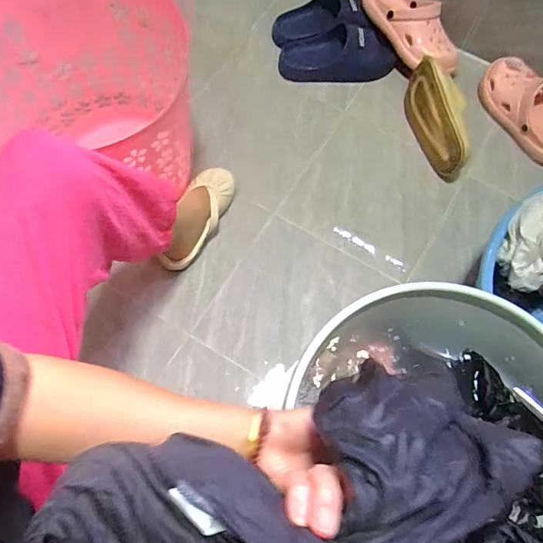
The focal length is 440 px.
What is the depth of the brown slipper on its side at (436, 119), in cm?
95.9
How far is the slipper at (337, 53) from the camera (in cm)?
102.7
